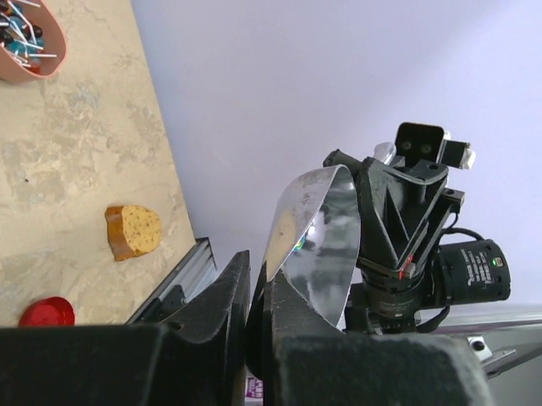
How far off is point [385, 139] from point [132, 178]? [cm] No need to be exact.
52 centimetres.
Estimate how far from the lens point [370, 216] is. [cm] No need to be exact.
19 centimetres.
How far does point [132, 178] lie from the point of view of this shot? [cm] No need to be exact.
59 centimetres.
